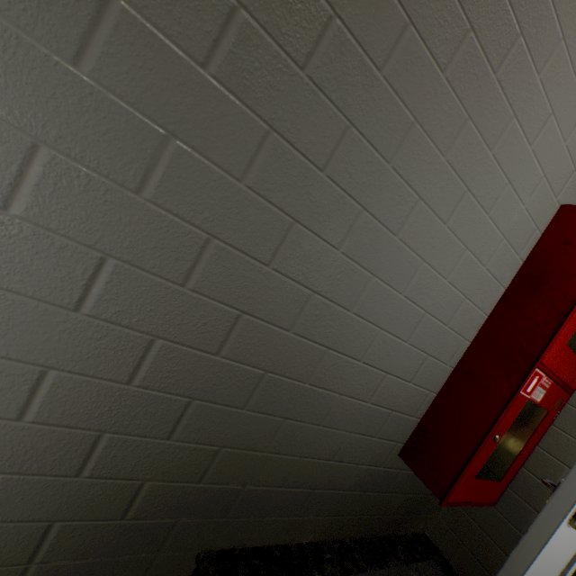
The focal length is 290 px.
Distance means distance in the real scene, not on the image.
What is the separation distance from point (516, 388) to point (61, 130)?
1874mm

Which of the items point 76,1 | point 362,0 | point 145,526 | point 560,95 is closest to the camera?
point 76,1

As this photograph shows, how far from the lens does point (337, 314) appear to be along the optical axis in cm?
109

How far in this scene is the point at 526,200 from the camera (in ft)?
4.46

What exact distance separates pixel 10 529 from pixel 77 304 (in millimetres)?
724

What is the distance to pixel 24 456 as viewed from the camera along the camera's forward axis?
788mm

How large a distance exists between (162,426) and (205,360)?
10.2 inches

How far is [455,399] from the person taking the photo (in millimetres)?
1505

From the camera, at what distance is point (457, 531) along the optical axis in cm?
200

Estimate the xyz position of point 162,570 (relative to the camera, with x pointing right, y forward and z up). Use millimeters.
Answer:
(-498, 1143, -1119)

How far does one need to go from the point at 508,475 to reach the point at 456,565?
2.80 ft

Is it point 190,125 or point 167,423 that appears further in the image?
point 167,423

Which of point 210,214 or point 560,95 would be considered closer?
point 210,214

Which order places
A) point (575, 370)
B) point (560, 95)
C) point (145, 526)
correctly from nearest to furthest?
1. point (145, 526)
2. point (560, 95)
3. point (575, 370)

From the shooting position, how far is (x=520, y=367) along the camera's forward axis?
1351mm

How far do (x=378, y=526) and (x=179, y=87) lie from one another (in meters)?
2.41

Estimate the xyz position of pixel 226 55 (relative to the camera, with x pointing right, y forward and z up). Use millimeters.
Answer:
(-147, 686, 554)

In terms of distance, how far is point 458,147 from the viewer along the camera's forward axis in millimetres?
1079

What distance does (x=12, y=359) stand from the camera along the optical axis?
70 cm

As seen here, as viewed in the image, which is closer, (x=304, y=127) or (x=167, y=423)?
(x=304, y=127)

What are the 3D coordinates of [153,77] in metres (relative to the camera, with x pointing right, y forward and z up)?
(-0.30, 0.64, 0.47)

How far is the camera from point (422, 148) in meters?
1.01

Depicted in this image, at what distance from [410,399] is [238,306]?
1109mm
